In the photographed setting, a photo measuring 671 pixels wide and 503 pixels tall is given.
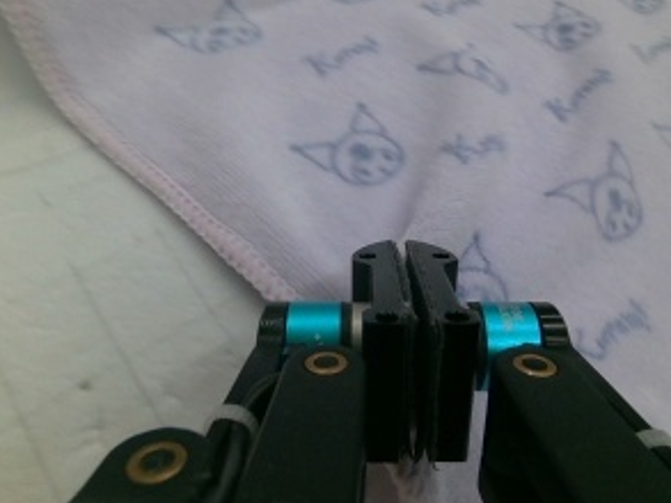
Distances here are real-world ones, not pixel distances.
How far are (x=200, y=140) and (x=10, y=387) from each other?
2.55 inches

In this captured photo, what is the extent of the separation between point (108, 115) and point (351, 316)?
8.0cm

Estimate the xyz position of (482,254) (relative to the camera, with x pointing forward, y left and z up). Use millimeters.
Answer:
(118, -35, -1)

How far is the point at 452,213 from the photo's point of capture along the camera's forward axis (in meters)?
0.123

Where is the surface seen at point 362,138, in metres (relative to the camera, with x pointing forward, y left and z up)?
(0.138, -0.008, 0.031)

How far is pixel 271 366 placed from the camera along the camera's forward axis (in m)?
0.077

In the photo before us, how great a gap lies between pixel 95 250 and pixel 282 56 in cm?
8.1

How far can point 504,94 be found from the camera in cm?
16.4

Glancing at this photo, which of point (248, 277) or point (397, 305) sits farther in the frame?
point (248, 277)

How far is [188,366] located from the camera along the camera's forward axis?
0.336ft

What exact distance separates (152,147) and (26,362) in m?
0.052

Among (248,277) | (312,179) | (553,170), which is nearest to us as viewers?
(248,277)

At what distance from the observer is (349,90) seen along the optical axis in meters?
0.151

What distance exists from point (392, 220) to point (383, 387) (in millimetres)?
51

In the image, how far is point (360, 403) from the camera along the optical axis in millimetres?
62

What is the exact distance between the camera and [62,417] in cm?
9.5

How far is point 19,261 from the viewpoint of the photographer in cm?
11.0

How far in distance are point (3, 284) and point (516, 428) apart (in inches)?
4.14

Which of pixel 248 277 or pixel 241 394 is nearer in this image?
pixel 241 394

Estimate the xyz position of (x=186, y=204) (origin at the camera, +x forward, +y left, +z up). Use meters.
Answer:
(0.110, 0.032, 0.010)

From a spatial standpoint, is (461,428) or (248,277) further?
(248,277)

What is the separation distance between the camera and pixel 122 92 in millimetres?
127

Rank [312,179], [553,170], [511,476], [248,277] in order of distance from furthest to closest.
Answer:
[553,170], [312,179], [248,277], [511,476]
